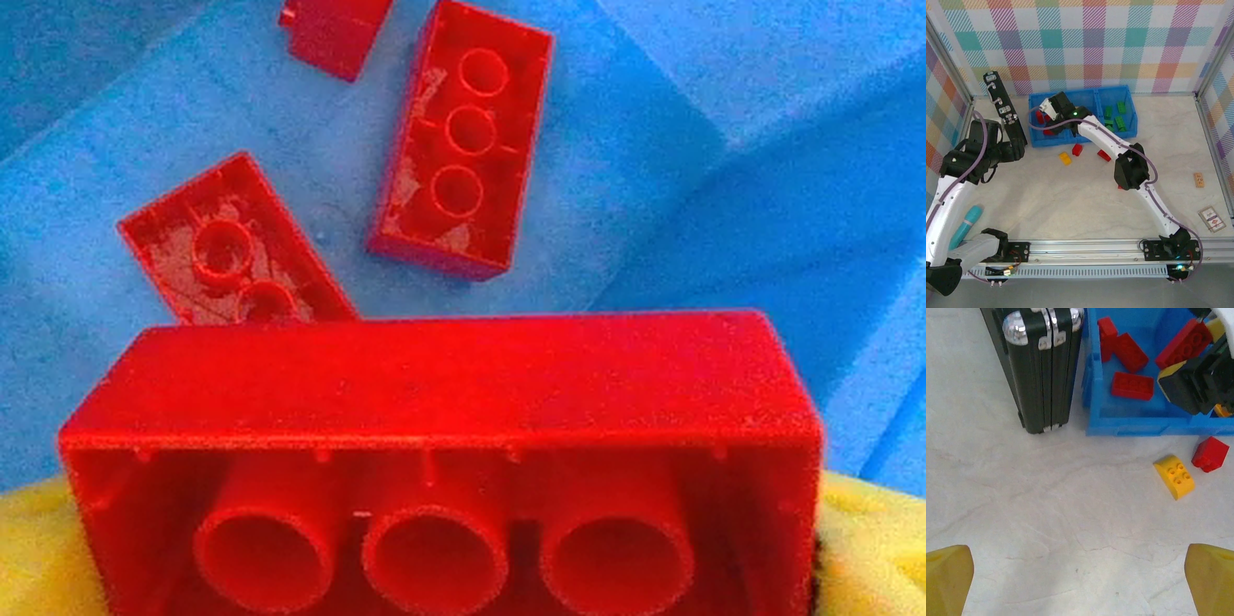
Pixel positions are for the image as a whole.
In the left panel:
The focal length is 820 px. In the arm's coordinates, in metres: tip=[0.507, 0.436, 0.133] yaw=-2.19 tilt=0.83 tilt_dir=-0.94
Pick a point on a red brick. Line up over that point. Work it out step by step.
Red brick: pixel (444, 422)
Going straight down, the gripper lands at: (446, 507)
Error right in the image ≈ -0.009 m
Error up in the image ≈ 0.008 m
Image right, in the arm's axes = (cos(yaw), sin(yaw)) = (cos(-2.19), sin(-2.19)) = (-0.580, -0.814)
Image up, in the arm's axes = (-sin(yaw), cos(yaw)) = (0.814, -0.580)
Move = error right * image right + error up * image up = -0.009 * (-0.580, -0.814) + 0.008 * (0.814, -0.580) = (0.012, 0.003) m
Goal = tip + move = (0.507, 0.436) + (0.012, 0.003) = (0.519, 0.439) m
Length of the move = sqrt(0.012^2 + 0.003^2) = 0.012 m
Lined up already (within 0.02 m)? 0.012 < 0.02, so yes
